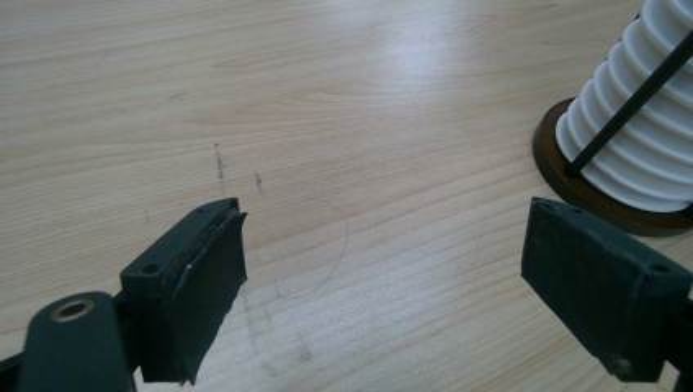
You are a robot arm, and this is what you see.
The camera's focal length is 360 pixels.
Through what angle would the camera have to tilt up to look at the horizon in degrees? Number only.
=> 57
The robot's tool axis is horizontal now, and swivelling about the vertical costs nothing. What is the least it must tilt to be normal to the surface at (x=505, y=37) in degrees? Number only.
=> 90
